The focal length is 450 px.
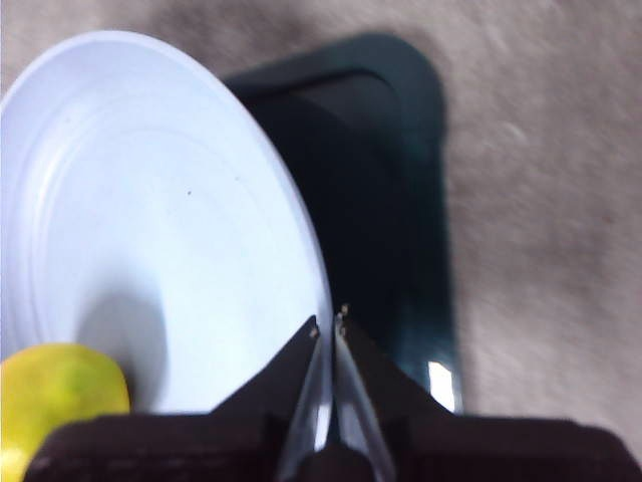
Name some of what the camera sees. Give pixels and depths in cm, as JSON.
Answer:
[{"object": "yellow lemon", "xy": [55, 402], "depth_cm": 15.8}, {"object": "light-blue plate", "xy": [151, 200], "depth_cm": 17.9}, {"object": "flat black tray", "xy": [382, 200], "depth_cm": 14.8}]

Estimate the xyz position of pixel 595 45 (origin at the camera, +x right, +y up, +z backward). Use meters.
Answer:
(0.072, 0.053, -0.123)

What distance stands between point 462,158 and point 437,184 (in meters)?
0.01

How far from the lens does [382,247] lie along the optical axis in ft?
0.49

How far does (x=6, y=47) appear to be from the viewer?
0.25 metres

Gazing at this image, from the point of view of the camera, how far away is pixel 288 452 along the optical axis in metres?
0.08

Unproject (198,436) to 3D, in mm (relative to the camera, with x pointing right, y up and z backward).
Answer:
(-16, -24, -55)

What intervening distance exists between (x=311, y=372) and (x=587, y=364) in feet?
0.28

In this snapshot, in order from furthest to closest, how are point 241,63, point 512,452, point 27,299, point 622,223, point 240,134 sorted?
point 27,299
point 241,63
point 240,134
point 622,223
point 512,452

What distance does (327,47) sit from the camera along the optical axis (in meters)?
0.15

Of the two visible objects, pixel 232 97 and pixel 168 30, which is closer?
pixel 232 97

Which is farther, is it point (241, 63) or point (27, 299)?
point (27, 299)

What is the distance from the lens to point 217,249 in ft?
0.55

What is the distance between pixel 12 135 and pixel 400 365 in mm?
180

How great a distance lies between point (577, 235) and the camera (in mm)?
129

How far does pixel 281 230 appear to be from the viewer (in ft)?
0.48

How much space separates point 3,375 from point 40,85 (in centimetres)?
10.8

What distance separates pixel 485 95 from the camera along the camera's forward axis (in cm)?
13.7
